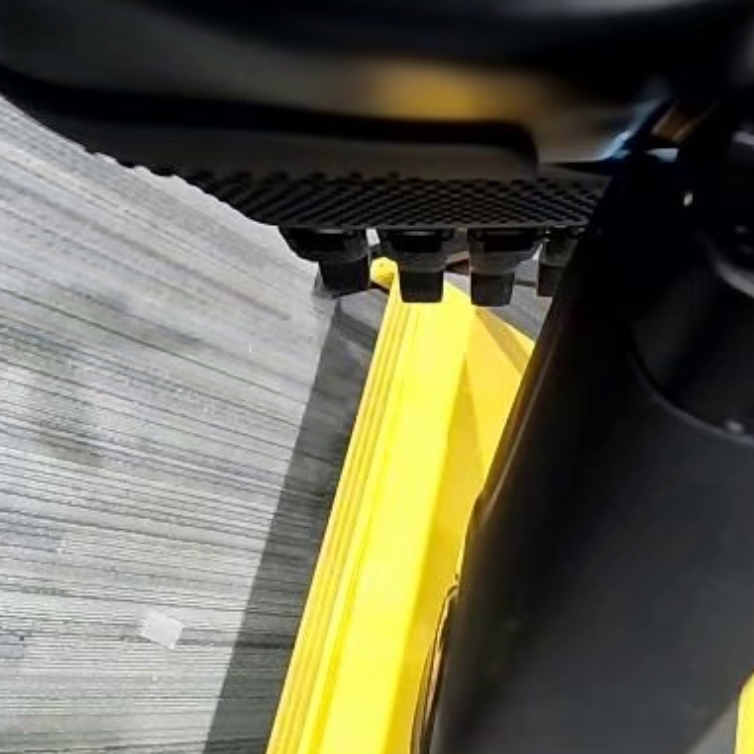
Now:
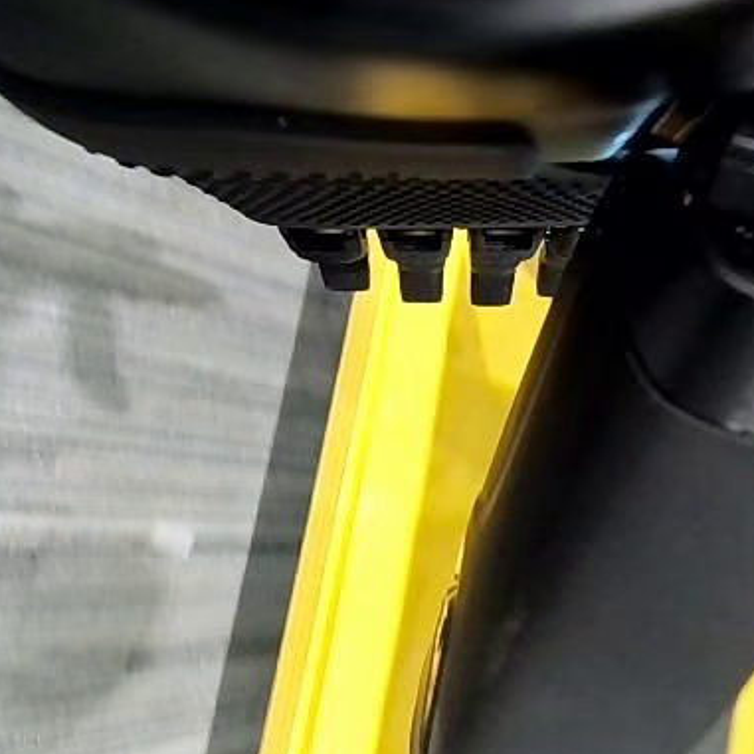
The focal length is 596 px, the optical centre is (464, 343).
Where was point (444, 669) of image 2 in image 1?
on the gripper
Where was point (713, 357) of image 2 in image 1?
on the gripper
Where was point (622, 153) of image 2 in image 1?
on the gripper
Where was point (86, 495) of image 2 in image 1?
[83, 577]
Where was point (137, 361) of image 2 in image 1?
[149, 443]
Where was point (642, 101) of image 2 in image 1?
on the gripper
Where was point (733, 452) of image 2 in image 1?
on the gripper
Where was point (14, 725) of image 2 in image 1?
out of view
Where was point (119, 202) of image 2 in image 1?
[151, 294]
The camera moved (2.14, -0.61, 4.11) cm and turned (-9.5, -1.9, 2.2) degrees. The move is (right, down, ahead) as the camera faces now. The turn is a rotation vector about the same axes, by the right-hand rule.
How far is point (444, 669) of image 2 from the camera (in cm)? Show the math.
Match in image 1: it moves with the camera, so can't triangulate
Depth ~ 10.9 cm
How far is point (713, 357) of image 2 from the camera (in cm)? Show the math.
Match in image 1: it moves with the camera, so can't triangulate
Depth ~ 6.4 cm
